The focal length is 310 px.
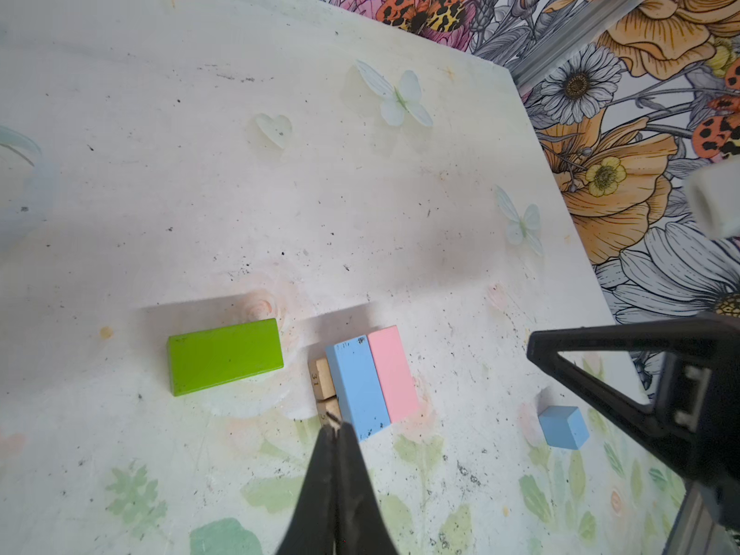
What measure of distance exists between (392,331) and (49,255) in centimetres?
22.0

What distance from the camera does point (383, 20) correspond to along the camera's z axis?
0.425 meters

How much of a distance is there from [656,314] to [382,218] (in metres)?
0.568

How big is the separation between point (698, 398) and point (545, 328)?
27.8cm

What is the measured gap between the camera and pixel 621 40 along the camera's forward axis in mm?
559

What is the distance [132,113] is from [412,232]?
0.838 ft

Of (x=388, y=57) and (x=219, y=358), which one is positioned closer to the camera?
(x=219, y=358)

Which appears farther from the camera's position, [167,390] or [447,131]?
[447,131]

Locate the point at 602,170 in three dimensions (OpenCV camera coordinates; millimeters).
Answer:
(420, -183, 609)

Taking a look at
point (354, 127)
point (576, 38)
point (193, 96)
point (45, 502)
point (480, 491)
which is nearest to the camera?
point (45, 502)

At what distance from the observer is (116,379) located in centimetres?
16.1

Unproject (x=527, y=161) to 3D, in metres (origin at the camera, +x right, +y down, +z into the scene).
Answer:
(0.256, -0.180, 0.538)

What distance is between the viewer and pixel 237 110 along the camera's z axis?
24.9 centimetres

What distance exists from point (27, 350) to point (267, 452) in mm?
140

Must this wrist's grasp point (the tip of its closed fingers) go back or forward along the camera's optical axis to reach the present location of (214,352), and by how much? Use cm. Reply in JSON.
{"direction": "forward", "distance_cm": 7.2}

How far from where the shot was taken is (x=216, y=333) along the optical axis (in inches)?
6.69

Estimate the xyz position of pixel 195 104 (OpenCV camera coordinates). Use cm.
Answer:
(-13.7, -12.7, 22.8)

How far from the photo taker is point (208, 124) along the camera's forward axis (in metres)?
0.230

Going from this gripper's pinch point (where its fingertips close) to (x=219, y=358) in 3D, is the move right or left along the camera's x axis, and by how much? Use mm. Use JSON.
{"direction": "left", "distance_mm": 74}

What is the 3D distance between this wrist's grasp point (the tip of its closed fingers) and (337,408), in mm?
128

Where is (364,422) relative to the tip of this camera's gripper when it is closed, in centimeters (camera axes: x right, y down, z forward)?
(0.6, 4.2, 11.6)

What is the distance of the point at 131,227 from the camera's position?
182mm

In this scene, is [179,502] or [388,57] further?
[388,57]

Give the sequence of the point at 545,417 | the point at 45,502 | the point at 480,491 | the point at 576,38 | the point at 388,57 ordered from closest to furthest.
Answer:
the point at 45,502 → the point at 480,491 → the point at 545,417 → the point at 388,57 → the point at 576,38

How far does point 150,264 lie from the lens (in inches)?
7.23

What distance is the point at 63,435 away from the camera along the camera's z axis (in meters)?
0.143

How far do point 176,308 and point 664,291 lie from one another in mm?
730
